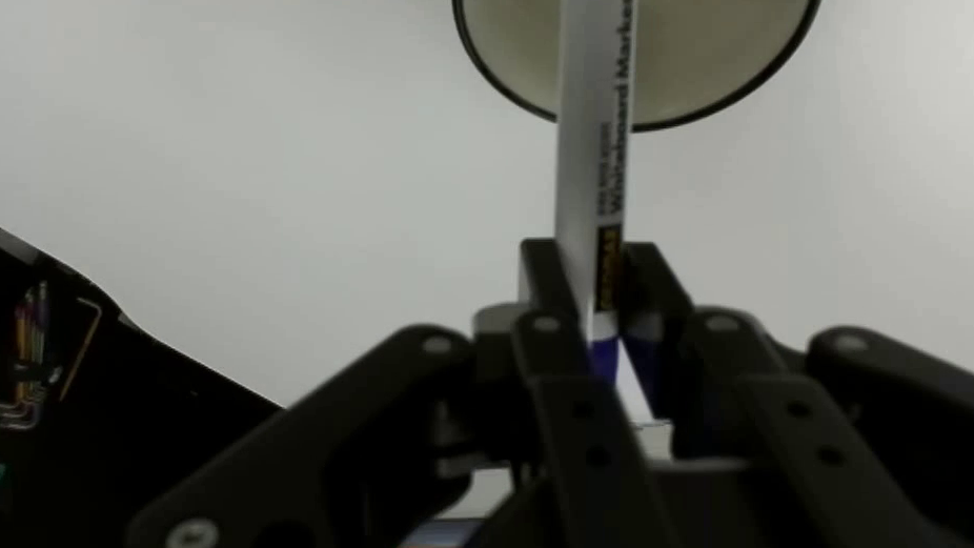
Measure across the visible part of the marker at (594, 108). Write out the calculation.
Actual size ≈ 1.4 cm
Edges: (559, 108), (631, 110)
Apparent size = √((631 − 559)² + (110 − 108)²) = 72 px
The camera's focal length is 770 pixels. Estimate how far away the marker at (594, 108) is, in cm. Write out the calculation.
Distance = focal length × actual size ÷ apparent size = 770 × 1.4 ÷ 72 = 15.0 cm
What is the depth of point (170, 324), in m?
0.561
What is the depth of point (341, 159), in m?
0.401
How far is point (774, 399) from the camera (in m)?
0.100
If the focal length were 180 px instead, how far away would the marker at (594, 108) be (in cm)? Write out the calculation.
Distance = focal length × actual size ÷ apparent size = 180 × 1.4 ÷ 72 = 3.5 cm
